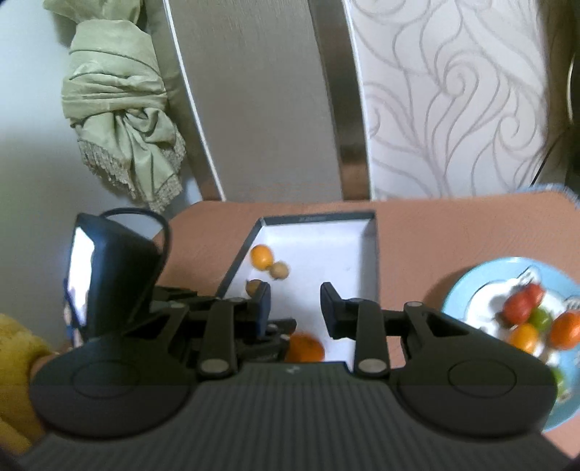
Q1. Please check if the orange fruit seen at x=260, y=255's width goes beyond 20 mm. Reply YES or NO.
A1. YES

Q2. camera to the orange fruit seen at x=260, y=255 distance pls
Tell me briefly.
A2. The z-distance from the camera to the orange fruit seen at x=260, y=255 is 35.0 cm.

